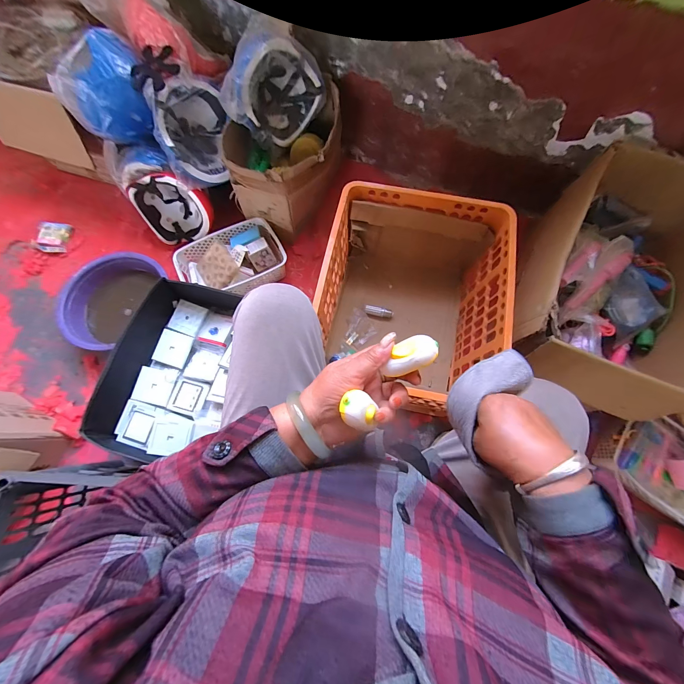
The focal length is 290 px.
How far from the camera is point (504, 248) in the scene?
662mm

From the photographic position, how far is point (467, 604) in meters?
0.192

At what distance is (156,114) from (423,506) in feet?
3.215

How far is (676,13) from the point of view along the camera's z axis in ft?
1.731

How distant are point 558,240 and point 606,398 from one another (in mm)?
366

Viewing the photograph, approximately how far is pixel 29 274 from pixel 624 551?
149.5cm

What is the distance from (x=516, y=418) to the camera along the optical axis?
0.278 metres

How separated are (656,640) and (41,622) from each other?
37.9cm

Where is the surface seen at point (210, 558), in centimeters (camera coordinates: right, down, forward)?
(-8.9, 14.6, 19.9)

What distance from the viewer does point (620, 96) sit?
673 millimetres

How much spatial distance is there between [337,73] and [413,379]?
36.20 inches

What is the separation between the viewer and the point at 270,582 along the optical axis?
0.186 metres

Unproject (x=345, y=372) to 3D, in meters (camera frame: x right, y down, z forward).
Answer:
(0.003, 0.029, 0.280)

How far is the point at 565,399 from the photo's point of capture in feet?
1.362

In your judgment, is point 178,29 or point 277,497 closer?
point 277,497

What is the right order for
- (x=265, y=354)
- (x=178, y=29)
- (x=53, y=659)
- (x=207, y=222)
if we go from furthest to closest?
(x=207, y=222)
(x=178, y=29)
(x=265, y=354)
(x=53, y=659)

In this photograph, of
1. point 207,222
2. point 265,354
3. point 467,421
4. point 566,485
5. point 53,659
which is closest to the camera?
point 53,659

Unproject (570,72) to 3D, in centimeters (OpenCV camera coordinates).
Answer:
(52.6, -62.2, 68.0)

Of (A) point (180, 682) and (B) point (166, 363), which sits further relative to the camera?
(B) point (166, 363)

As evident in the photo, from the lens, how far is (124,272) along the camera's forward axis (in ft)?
2.802

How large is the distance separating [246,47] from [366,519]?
916 millimetres

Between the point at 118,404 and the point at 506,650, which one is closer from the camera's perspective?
the point at 506,650

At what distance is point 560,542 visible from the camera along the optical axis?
0.758 ft
